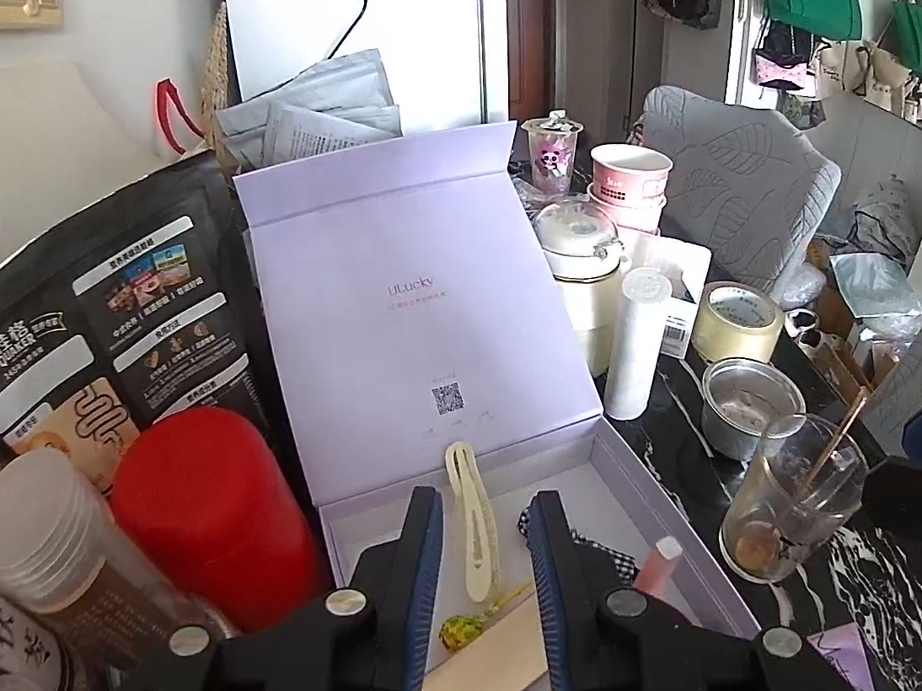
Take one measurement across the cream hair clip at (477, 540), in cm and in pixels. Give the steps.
Actual span ~ 11.5 cm
Edges: (461, 442), (489, 606)
Apparent span = sqrt((489 - 461)**2 + (606 - 442)**2) = 166 px
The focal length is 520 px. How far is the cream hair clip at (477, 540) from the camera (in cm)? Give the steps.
Distance = focal length * actual span / apparent span = 520 * 11.5 / 166 = 36.0 cm
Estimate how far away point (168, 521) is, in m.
0.22
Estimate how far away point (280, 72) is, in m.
0.77
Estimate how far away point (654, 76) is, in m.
2.49
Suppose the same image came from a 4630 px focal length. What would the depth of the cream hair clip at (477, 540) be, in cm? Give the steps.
Distance = focal length * actual span / apparent span = 4630 * 11.5 / 166 = 320.8 cm
